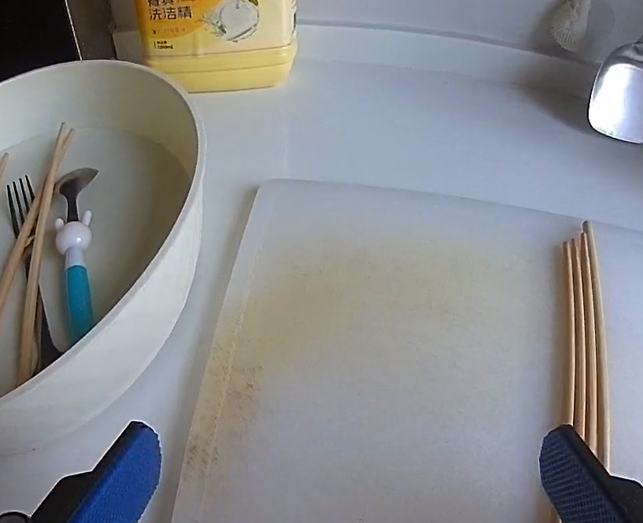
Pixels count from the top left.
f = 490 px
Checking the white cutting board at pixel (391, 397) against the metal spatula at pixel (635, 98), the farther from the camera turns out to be the metal spatula.
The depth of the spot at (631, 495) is 3 inches.
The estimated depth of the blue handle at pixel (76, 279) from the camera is 9 inches.
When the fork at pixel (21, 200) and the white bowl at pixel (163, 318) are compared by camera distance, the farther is the fork.
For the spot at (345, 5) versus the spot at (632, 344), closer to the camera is the spot at (632, 344).
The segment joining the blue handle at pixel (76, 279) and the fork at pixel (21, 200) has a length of 5 inches.
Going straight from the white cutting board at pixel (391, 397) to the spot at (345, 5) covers 14 inches.
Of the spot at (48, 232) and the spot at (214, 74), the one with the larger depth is the spot at (214, 74).
